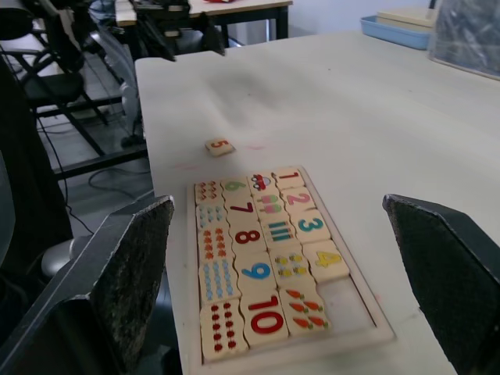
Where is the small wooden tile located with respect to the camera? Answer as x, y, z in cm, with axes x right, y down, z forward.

[5.3, 3.6, 26.2]

